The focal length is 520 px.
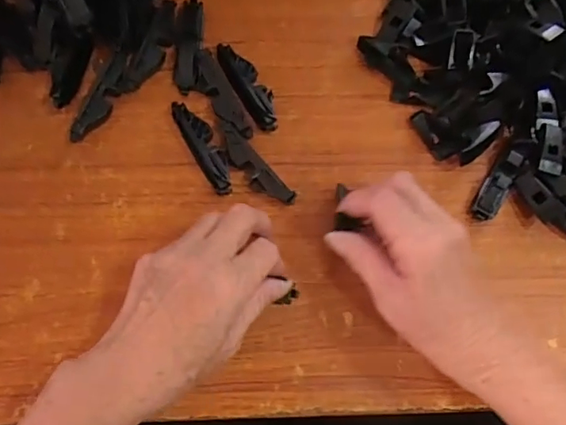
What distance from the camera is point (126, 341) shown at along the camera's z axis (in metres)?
0.293

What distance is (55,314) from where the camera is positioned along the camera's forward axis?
1.186ft

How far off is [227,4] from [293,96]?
10.1 centimetres

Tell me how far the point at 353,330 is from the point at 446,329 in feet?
0.289

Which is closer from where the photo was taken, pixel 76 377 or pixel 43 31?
pixel 76 377

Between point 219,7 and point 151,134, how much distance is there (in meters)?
0.125

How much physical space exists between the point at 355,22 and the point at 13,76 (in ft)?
0.914

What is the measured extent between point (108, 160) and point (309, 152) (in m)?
0.152

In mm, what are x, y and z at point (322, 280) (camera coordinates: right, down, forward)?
(28, 49, 374)

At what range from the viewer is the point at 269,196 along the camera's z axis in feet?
1.269

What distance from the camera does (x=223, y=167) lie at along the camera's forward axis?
1.244 feet

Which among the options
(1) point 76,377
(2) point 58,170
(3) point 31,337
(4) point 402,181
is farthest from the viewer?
(2) point 58,170

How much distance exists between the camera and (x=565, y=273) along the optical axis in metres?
0.380

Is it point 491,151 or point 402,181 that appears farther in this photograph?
point 491,151

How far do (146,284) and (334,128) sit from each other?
191 millimetres

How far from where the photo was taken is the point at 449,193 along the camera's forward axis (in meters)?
0.393

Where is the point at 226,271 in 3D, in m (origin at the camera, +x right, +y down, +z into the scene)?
(-0.033, 0.034, 0.303)

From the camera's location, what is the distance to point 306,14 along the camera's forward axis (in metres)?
0.435

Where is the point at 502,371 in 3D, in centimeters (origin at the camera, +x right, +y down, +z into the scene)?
(12.0, 8.6, 28.3)

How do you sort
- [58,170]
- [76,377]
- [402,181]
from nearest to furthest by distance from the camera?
[76,377] → [402,181] → [58,170]

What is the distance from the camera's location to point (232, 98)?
39.9 cm

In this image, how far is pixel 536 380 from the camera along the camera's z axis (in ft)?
0.920
